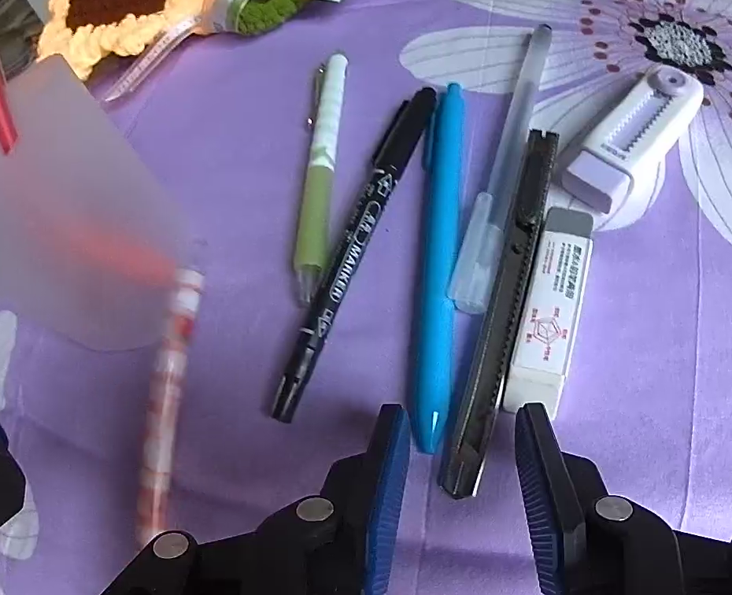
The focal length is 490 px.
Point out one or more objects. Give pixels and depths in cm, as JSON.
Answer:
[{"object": "black utility knife", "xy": [503, 290], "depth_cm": 14.0}, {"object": "purple tablecloth", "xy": [700, 423], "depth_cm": 11.0}]

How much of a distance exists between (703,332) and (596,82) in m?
0.12

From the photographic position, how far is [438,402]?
13.3 cm

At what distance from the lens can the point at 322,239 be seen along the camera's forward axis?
0.554 ft

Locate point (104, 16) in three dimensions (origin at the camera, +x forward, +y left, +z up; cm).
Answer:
(25.8, 19.1, 18.6)

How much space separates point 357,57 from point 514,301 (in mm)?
153

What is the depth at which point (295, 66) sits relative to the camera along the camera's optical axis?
0.23m

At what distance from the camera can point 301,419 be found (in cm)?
14.8

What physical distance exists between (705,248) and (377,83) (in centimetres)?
15.6

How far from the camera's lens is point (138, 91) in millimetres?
273

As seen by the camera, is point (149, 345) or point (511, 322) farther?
point (149, 345)

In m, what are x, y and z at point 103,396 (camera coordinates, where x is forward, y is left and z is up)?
(0.176, 0.109, -0.039)

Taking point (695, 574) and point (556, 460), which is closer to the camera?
point (695, 574)

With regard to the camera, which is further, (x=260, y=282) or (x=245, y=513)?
(x=260, y=282)

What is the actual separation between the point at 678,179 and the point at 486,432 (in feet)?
0.38

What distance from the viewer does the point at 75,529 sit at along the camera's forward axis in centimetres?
15.5

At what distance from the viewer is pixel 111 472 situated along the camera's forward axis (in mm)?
160

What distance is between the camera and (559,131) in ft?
0.55
